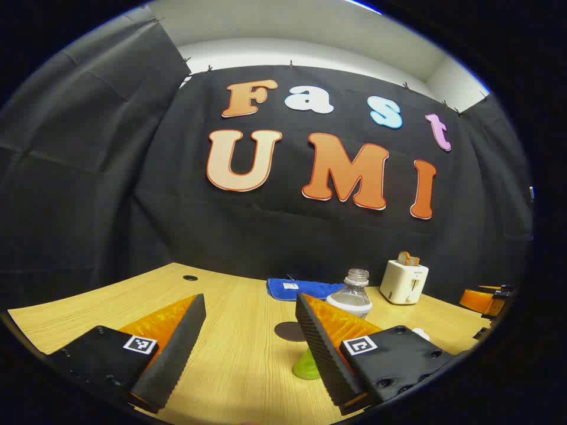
How much farther into the scene does the spot at (x=247, y=112) lie than the coaster near (x=289, y=330), in centimetres? Answer in a sentence.
The camera's distance to the spot at (x=247, y=112) is greater than its distance to the coaster near (x=289, y=330) by 37.8cm.
how much further back is the towel near (x=304, y=287) compared to the bottle near (x=354, y=295)
(Unit: centimetres) Answer in a sentence.
From the camera, the towel near (x=304, y=287) is more distant than the bottle near (x=354, y=295) by 41.1cm.
From where this photo was taken, how far away is the spot at (x=175, y=260), in centimetres? Answer in a sentence.
In camera coordinates, the spot at (x=175, y=260) has a depth of 65.9cm.
Give me the range from the camera to the spot at (x=138, y=103). (Unit: centimetres) Answer in a sentence.
The spot at (x=138, y=103) has a depth from the camera of 51.1cm.
